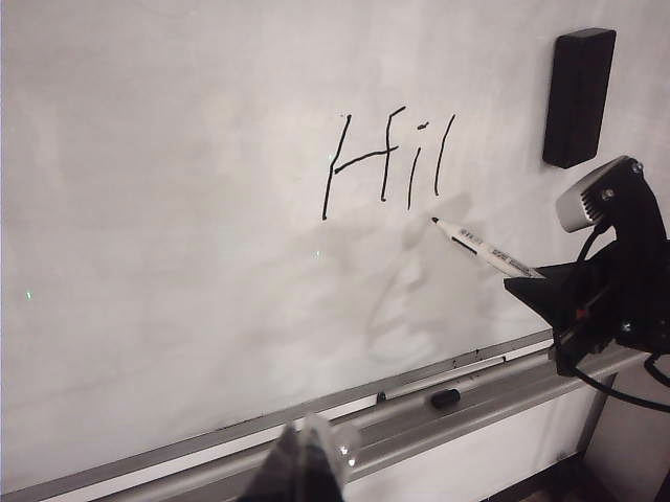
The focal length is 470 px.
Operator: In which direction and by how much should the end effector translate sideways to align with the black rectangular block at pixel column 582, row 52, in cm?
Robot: 21.7 centimetres to the right
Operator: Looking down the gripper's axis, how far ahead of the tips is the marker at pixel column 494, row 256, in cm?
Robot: 23.6 centimetres
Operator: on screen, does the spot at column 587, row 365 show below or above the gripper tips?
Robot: above
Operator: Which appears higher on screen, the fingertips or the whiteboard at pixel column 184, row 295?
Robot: the whiteboard at pixel column 184, row 295
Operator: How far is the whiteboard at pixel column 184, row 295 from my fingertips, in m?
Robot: 0.190 metres
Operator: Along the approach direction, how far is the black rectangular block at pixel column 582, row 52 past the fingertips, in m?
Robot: 0.309 metres
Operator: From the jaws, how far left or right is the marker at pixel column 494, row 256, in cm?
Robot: 14.8 centimetres to the right
